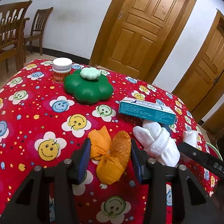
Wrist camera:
<question>Distance of the green flower-shaped container at 88,89 relative to the teal box at 147,110?
[A] 0.336 m
[B] 0.098 m
[C] 0.053 m
[D] 0.181 m</question>
<answer>[B]</answer>
<question>Distance of the white-capped orange jar at 61,69 relative to the crumpled orange paper wad at 110,155?
[A] 0.168 m
[B] 0.080 m
[C] 0.243 m
[D] 0.116 m</question>
<answer>[A]</answer>
<question>Distance of pixel 46,55 relative to the red smiley tablecloth at 31,120?
[A] 2.952 m
[B] 4.446 m
[C] 1.301 m
[D] 1.960 m</question>
<answer>[D]</answer>
<question>Distance of pixel 120,83 relative to pixel 78,177?
[A] 0.232 m
[B] 0.396 m</question>
<answer>[A]</answer>
<question>Distance of pixel 120,164 relative to pixel 114,143?
[A] 0.014 m
[B] 0.024 m</question>
<answer>[B]</answer>
